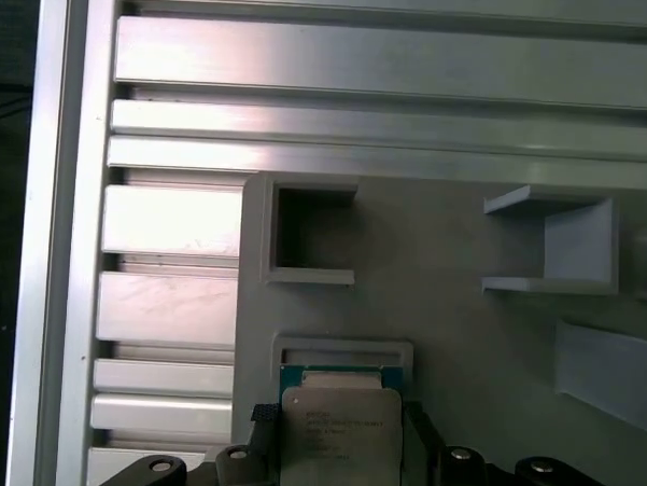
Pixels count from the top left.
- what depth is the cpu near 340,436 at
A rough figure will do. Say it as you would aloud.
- Six inches
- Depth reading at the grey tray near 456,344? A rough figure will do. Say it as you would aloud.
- Seven inches
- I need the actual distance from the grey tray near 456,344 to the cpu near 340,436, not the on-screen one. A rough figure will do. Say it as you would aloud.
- Three inches
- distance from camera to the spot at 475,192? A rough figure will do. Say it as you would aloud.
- Eight inches
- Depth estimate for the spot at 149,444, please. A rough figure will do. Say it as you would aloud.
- Seven inches
